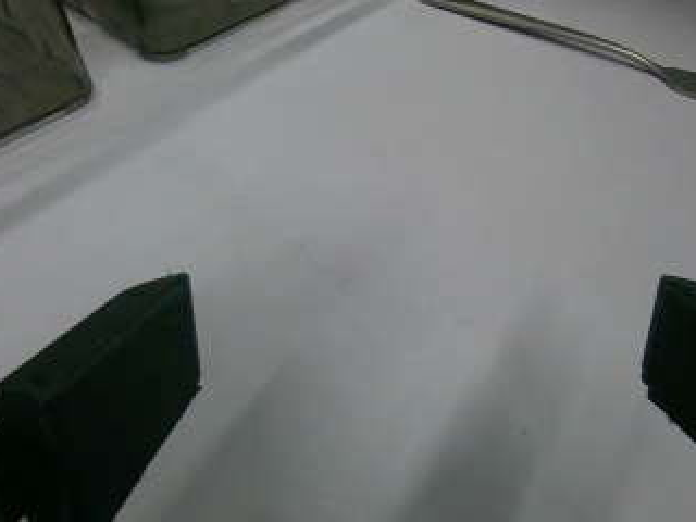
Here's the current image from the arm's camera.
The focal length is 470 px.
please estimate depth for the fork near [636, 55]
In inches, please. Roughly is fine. Estimated at 9 in.
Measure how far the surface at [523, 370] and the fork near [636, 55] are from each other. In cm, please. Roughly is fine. Best guess: 20 cm.
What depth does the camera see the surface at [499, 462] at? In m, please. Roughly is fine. Its depth is about 0.11 m.
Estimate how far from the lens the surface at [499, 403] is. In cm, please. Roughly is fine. Maybe 12 cm.
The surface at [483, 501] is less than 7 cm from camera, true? no
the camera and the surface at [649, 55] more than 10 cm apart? yes
